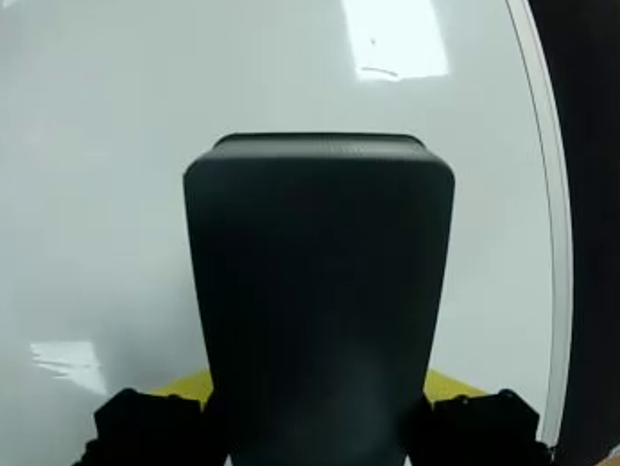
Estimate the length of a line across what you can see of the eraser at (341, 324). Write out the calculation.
Real size: about 5.1 cm
Endpoints: (201, 324), (436, 324)
Size in pixels = 436 - 201 = 235 px
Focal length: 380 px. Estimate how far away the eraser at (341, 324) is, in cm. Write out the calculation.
Depth = focal length * real size / size in pixels = 380 * 5.1 / 235 = 8.2 cm
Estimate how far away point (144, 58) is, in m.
0.17
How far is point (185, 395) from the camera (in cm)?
9.3
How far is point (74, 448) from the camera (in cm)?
18.7
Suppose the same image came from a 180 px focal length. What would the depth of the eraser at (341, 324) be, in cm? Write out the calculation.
Depth = focal length * real size / size in pixels = 180 * 5.1 / 235 = 3.9 cm
